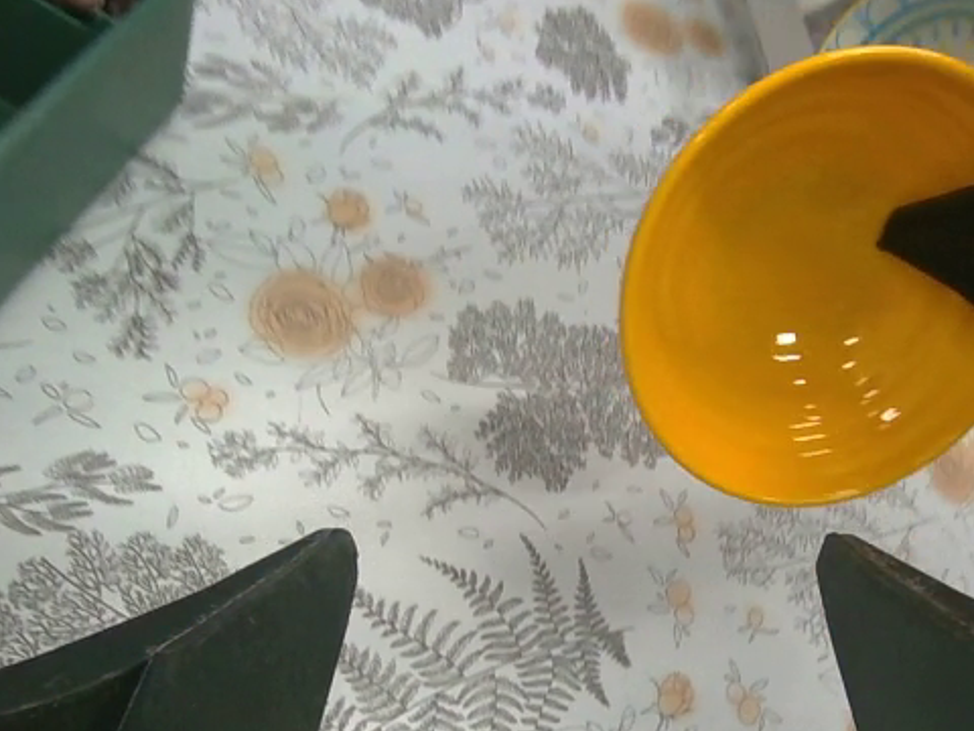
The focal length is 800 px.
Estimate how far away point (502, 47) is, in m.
0.41
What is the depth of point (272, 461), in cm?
29.5
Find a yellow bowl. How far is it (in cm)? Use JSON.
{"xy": [804, 366], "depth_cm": 25.2}
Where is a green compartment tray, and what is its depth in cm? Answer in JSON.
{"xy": [65, 96], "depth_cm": 22.8}
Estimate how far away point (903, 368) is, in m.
0.25
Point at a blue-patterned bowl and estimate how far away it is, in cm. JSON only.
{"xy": [936, 9], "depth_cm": 41.1}
